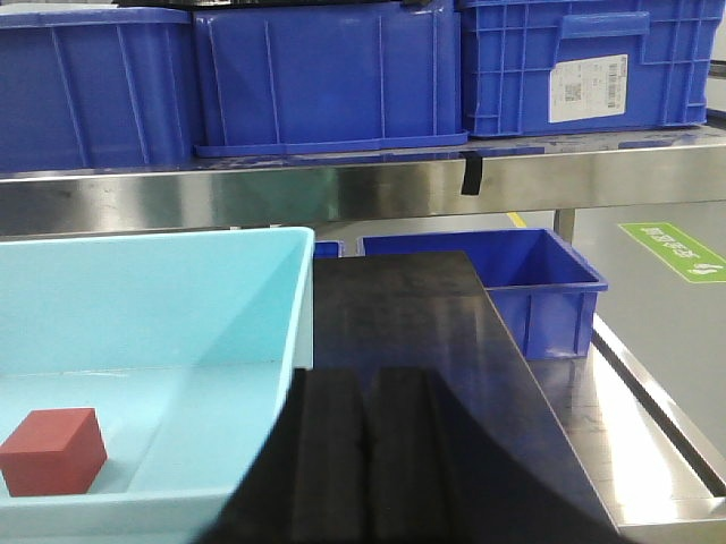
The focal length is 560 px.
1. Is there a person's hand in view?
No, no hand is visible.
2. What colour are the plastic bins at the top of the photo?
Blue
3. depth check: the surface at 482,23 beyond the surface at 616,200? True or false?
true
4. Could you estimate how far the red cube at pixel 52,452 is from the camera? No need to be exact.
roughly 0.27 metres
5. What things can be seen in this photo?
A light-coloured tub with a block in it, several plastic bins, metal surfaces, a dark flat panel and dark gripper parts at the bottom edge.
